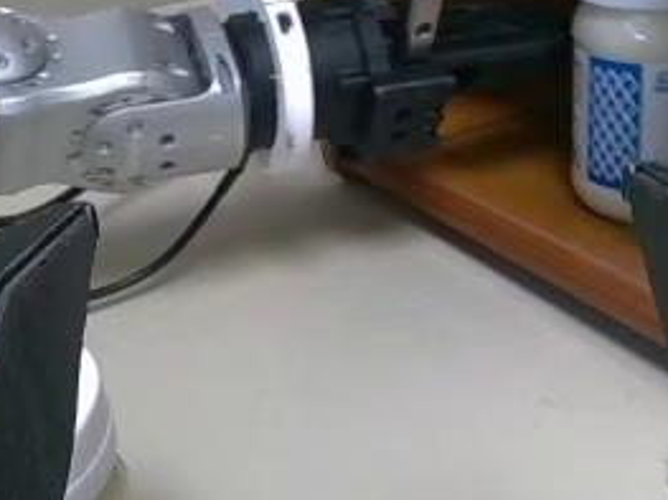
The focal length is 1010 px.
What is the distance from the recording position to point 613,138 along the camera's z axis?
1.095 ft

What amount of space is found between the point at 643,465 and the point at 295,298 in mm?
133

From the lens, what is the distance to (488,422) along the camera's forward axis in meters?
0.29

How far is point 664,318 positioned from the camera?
0.11m

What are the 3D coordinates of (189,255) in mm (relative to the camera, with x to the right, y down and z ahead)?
(-57, 2, 392)

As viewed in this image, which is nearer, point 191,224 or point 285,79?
point 285,79

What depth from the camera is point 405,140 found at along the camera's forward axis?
0.34 meters

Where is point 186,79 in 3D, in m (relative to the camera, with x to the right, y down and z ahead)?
(-0.045, -0.053, 0.305)

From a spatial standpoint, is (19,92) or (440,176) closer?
(19,92)

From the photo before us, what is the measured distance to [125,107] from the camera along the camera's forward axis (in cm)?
29.7

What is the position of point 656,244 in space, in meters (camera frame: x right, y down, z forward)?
(0.033, -0.001, 0.108)

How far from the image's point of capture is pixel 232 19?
322 millimetres

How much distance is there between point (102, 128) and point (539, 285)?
166mm

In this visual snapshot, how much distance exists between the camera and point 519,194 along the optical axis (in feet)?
1.23

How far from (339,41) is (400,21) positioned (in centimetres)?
2.1

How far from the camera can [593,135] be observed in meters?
0.34

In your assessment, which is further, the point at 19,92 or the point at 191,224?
the point at 191,224

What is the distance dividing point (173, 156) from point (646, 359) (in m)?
0.16

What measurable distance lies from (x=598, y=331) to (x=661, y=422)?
4.8 centimetres

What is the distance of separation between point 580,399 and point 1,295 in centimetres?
24.3

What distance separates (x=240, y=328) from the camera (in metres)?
0.34
